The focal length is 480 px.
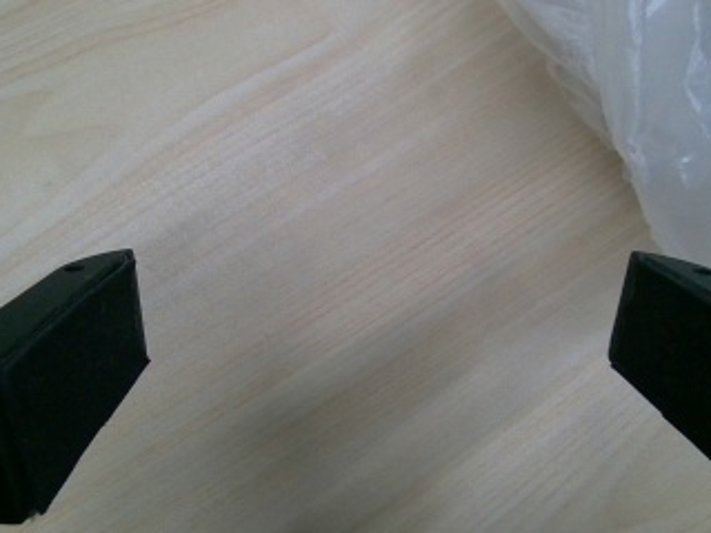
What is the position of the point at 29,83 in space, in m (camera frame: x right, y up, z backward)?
(-0.098, 0.055, -0.141)

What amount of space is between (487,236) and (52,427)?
115mm

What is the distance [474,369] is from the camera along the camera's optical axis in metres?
0.13

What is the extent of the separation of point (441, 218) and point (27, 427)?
110 millimetres

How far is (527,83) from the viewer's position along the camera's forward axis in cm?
15.3

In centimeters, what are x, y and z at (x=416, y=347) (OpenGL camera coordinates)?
(1.7, -2.2, -13.2)

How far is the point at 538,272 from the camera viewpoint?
5.49 inches

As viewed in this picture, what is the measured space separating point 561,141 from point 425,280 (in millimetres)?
62

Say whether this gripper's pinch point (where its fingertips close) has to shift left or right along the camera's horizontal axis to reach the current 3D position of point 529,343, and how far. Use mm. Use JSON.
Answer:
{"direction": "right", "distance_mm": 42}

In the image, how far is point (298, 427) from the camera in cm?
12.6

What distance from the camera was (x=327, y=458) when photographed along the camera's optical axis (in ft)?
0.41

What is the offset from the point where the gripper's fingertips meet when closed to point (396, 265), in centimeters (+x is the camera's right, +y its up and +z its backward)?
(0.5, 0.2, -2.5)

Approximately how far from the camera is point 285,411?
0.13m

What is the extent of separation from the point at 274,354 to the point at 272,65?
0.09 meters

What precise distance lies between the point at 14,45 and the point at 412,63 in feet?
0.40

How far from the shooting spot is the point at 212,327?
0.13 meters

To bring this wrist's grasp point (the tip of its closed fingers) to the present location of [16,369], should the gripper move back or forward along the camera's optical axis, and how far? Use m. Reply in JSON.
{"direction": "back", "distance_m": 0.055}

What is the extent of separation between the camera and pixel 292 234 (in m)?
0.14

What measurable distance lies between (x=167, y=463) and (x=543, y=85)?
155 millimetres

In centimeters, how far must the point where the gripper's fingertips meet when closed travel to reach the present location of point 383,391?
3.6

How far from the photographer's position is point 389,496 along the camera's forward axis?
124mm

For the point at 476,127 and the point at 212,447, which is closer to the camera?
the point at 212,447

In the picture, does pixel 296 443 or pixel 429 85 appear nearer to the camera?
pixel 296 443

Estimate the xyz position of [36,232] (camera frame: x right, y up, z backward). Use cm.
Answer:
(-8.9, 1.0, -13.1)
